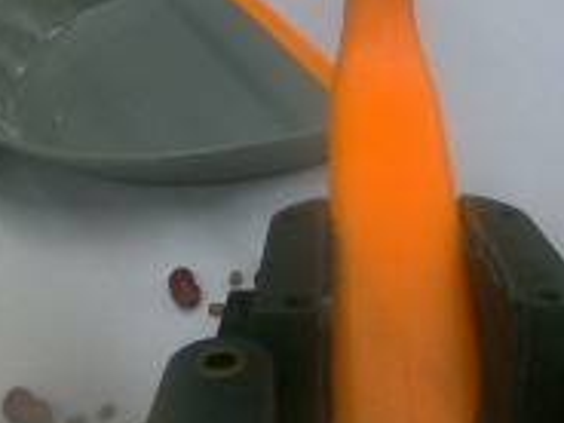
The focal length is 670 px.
**Question:** Does the spot at (194, 311) sit beyond the 50 centimeters mark from the camera?
**Answer:** No.

**Question:** Does the spot at (53, 323) sit beyond the 42 centimeters mark from the camera?
**Answer:** No.

**Question:** Does the spot at (547, 366) sit beyond the 20 centimeters mark from the camera?
**Answer:** No.

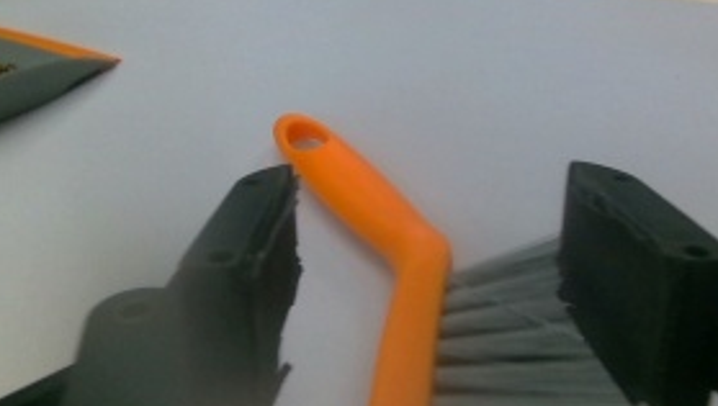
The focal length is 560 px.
**Question:** Does the spot at (662, 73) sit beyond the 60 centimeters mark from the camera?
**Answer:** No.

**Question:** Does the spot at (546, 191) sit beyond the 13 centimeters mark from the camera?
**Answer:** Yes.

**Question:** Does the spot at (441, 404) sit beyond the 7 centimeters mark from the camera?
**Answer:** Yes.

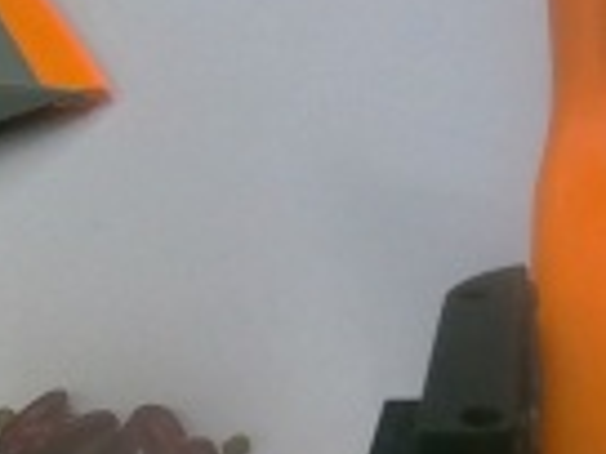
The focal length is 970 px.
**Question:** Does the spot at (376, 28) sit beyond the 10 centimeters mark from the camera?
**Answer:** Yes.

**Question:** Does the spot at (95, 166) sit beyond the 58 centimeters mark from the camera?
**Answer:** No.

**Question:** Does the spot at (6, 158) sit beyond the 40 centimeters mark from the camera?
**Answer:** No.

